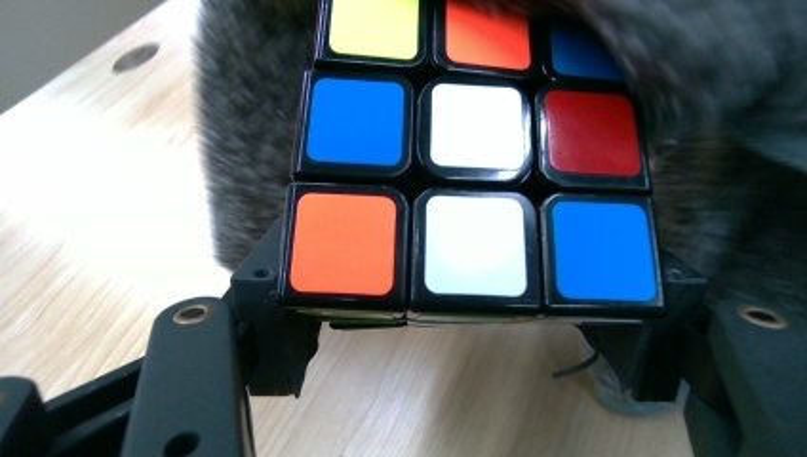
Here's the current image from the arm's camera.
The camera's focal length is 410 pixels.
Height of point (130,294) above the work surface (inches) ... 0.0
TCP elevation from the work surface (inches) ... 2.6
